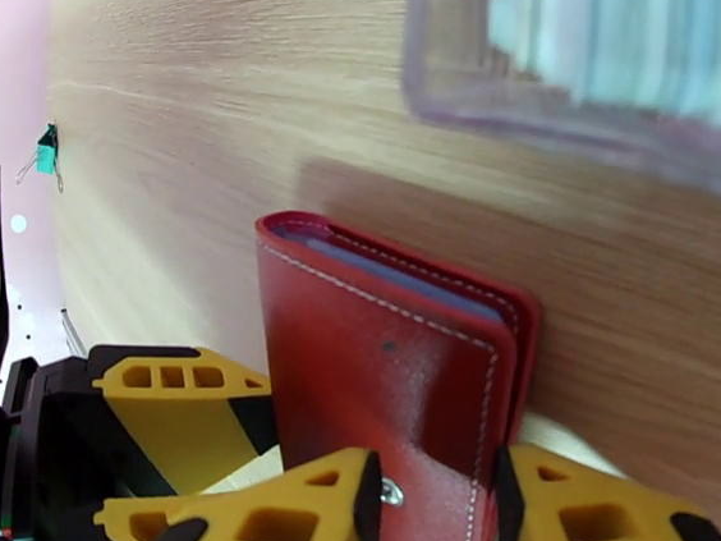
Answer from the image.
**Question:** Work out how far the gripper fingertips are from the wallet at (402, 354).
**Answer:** Close to 2.3 centimeters.

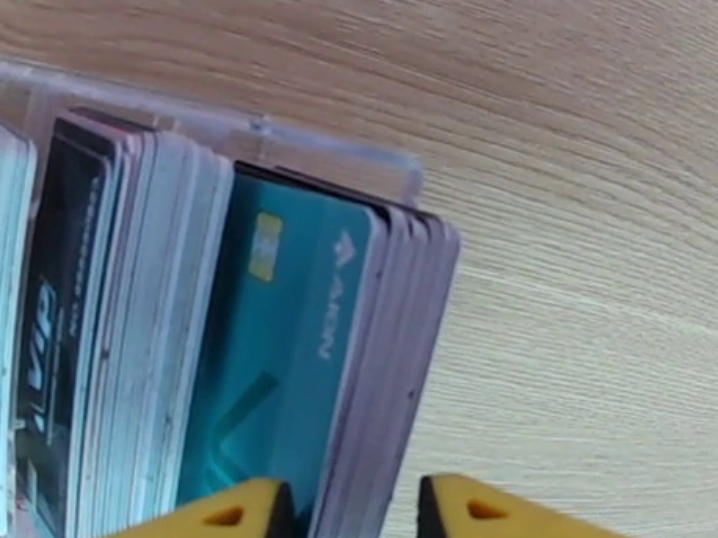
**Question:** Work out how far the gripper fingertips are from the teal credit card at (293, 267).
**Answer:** Close to 3.8 centimeters.

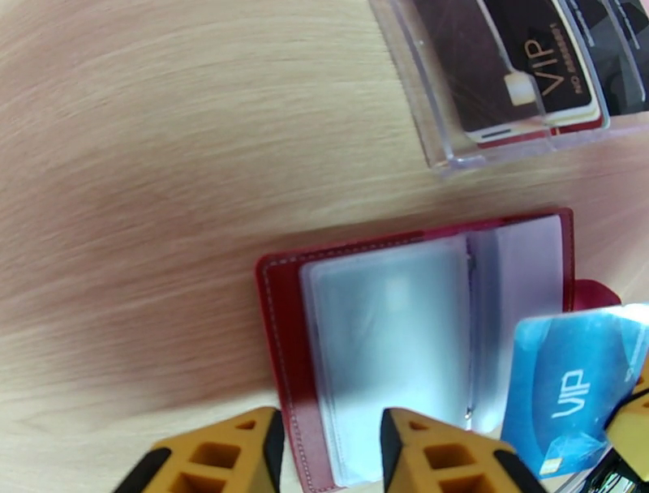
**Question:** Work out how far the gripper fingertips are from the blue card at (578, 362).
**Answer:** Close to 8.3 centimeters.

